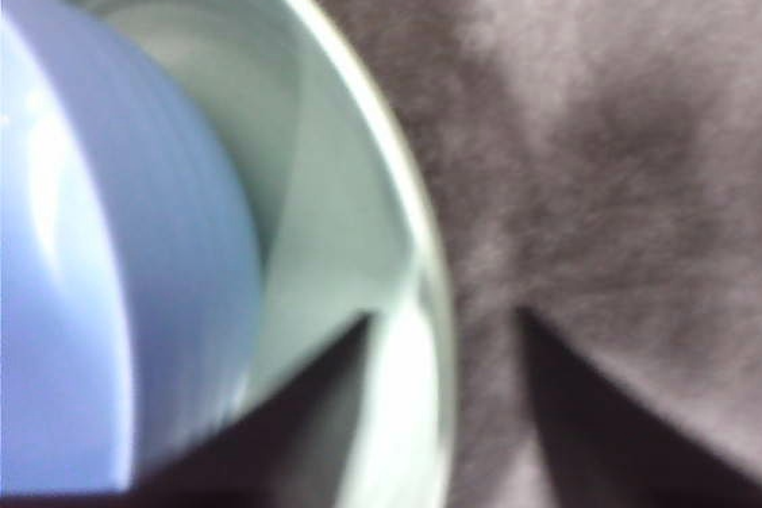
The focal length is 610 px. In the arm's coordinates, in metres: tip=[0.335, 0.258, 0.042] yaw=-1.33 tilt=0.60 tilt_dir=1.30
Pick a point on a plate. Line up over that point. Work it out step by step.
Plate: pixel (351, 170)
Spot straight below the gripper: (448, 328)
Gap right in the picture ≈ -0.016 m
Gap up in the picture ≈ 0.032 m
Picture right, in the arm's axes = (cos(yaw), sin(yaw)) = (cos(-1.33), sin(-1.33)) = (0.238, -0.971)
Picture up, in the arm's axes = (-sin(yaw), cos(yaw)) = (0.971, 0.238)
Move = gap right · picture right + gap up · picture up = -0.016 · (0.238, -0.971) + 0.032 · (0.971, 0.238) = (0.027, 0.023) m
Goal = tip + move = (0.335, 0.258) + (0.027, 0.023) = (0.362, 0.281) m
Length of the move = √(0.027² + 0.023²) = 0.035 m
Lined up to begin with (within 0.02 m)? 0.035 ≥ 0.02, so no
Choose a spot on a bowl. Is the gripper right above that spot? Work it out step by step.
Bowl: pixel (93, 266)
Spot straight below the gripper: (448, 328)
Gap right in the picture ≈ -0.080 m
Gap up in the picture ≈ 0.007 m
Picture right, in the arm's axes = (cos(yaw), sin(yaw)) = (cos(-1.33), sin(-1.33)) = (0.238, -0.971)
Picture up, in the arm's axes = (-sin(yaw), cos(yaw)) = (0.971, 0.238)
Move = gap right · picture right + gap up · picture up = -0.080 · (0.238, -0.971) + 0.007 · (0.971, 0.238) = (-0.012, 0.079) m
Goal = tip + move = (0.335, 0.258) + (-0.012, 0.079) = (0.323, 0.337) m
Length of the move = √((-0.012)² + 0.079²) = 0.080 m
Lined up (within 0.02 m)? 0.080 ≥ 0.02, so no
